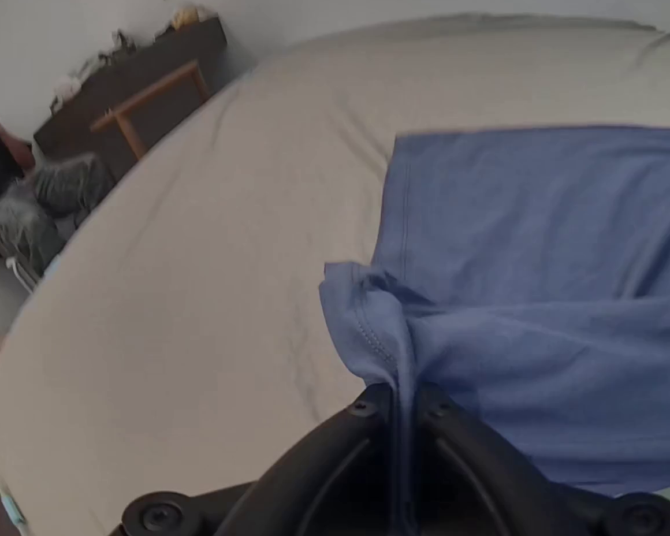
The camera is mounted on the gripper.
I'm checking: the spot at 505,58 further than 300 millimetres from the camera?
yes
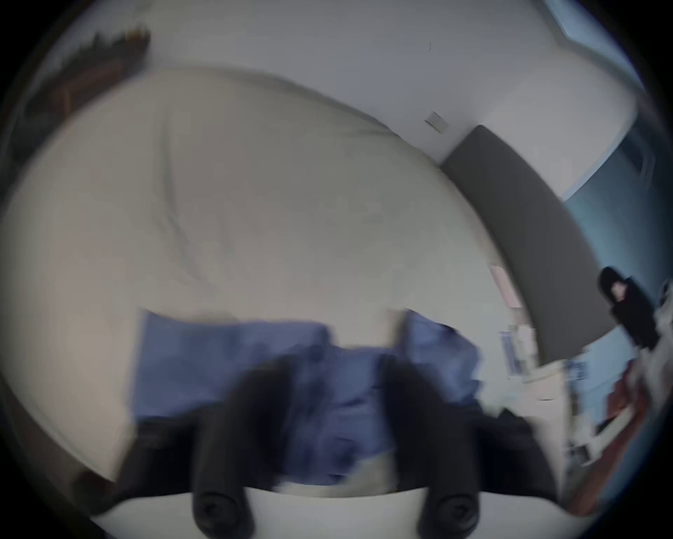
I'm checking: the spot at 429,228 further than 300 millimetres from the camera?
yes
